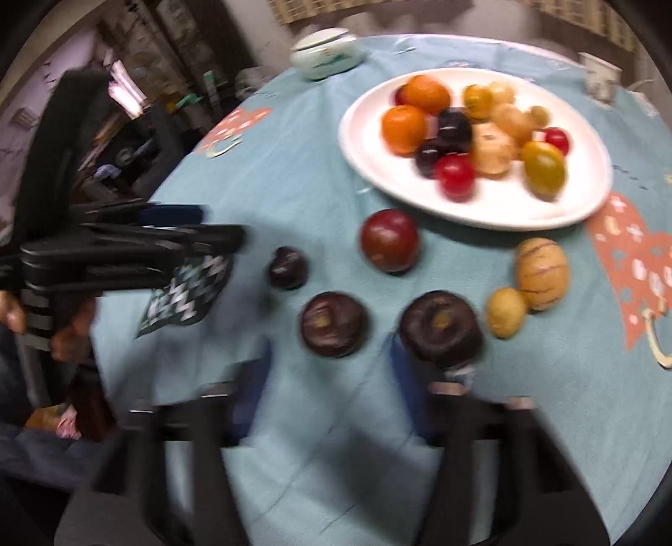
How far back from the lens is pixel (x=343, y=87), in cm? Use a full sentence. Seen from the camera, pixel (x=343, y=87) lies at a depth of 32cm.
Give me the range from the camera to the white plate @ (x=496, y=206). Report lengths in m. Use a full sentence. From where the picture was taken, the white plate @ (x=496, y=206) is about 0.15m away.
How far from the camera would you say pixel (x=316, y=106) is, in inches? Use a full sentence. Pixel (x=316, y=106) is at a depth of 12in.
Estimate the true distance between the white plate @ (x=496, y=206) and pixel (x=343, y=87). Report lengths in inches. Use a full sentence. The 3D distance between the white plate @ (x=496, y=206) and pixel (x=343, y=87) comes to 12in.
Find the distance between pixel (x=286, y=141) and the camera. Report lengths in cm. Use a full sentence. Relative to the camera, pixel (x=286, y=141) sits at a depth of 29cm.
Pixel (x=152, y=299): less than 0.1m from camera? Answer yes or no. no
